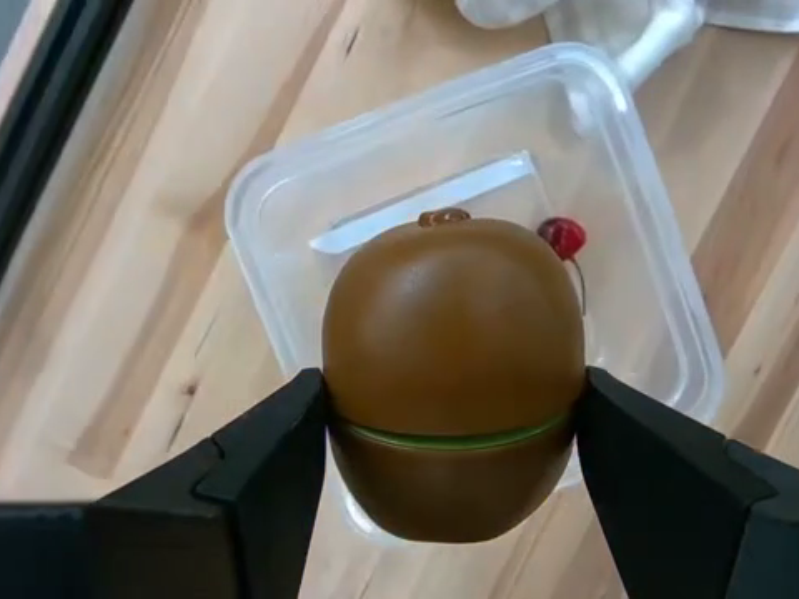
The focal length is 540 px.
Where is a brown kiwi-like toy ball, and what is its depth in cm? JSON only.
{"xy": [453, 338], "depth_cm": 8.7}
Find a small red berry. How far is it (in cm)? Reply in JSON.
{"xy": [561, 232], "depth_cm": 26.9}
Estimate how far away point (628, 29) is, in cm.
25.7
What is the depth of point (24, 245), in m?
0.280
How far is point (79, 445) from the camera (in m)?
0.291
